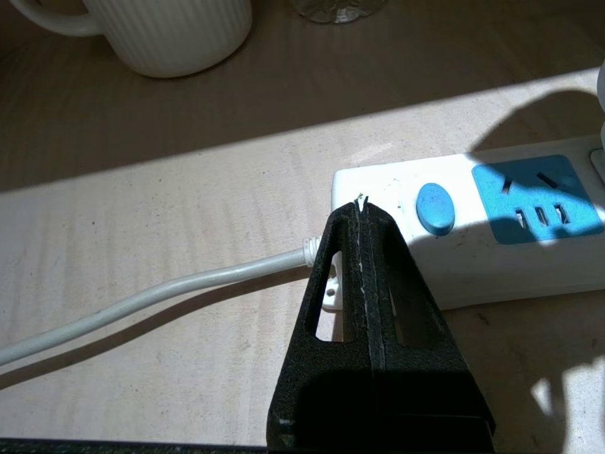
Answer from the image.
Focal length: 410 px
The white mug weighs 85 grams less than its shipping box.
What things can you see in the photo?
There is a white and blue power strip with a white cord, a white ribbed mug, part of a clear object, and a black gripper, all at a light wooden surface.
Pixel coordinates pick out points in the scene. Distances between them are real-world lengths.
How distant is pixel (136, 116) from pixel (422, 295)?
About 21.2 centimeters, straight-line.
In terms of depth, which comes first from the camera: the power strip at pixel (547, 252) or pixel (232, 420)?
The power strip at pixel (547, 252) is closer to the camera.
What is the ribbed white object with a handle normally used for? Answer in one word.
Drinking
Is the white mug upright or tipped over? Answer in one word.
Upright
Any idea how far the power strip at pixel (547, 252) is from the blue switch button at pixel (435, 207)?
3.7 centimeters
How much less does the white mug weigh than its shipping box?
The white mug weighs 85 grams less than its shipping box.
